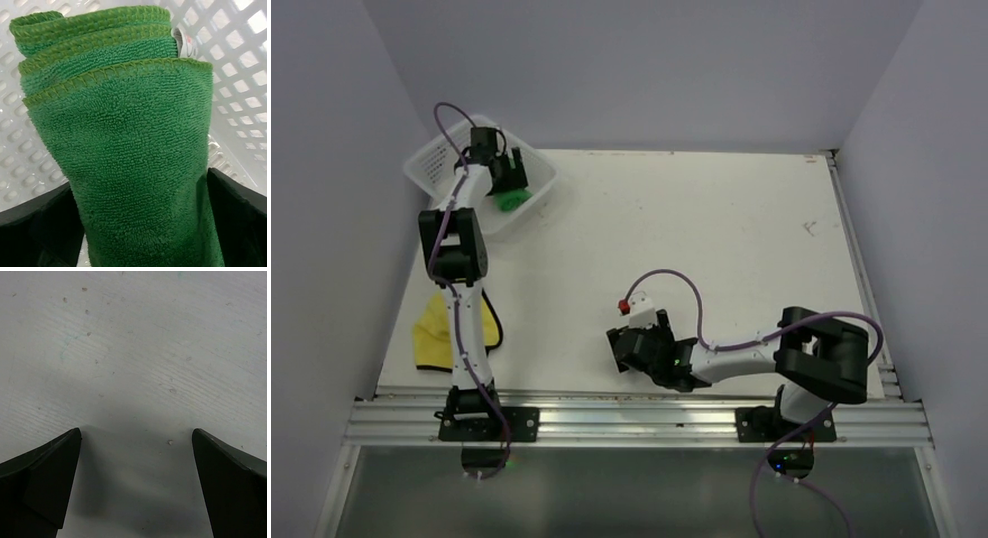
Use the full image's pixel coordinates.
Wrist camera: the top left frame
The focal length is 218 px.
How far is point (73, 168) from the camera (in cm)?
8.1
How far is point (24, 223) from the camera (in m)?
0.070
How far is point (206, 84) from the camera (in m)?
0.094
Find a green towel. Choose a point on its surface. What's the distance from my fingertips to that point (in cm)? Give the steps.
Where the fingertips would meet: pixel (151, 171), depth ≈ 14.8 cm
Green towel: pixel (121, 161), depth ≈ 8.0 cm
Forward = object depth − fingertip depth = 8.0 − 14.8 = -6.8 cm
Right of the fingertips ≈ -0.7 cm
Down from the fingertips ≈ -1.5 cm
Distance = √(forward² + right² + down²) = √((-6.8)² + (-0.7)² + (-1.5)²) = 7.0 cm
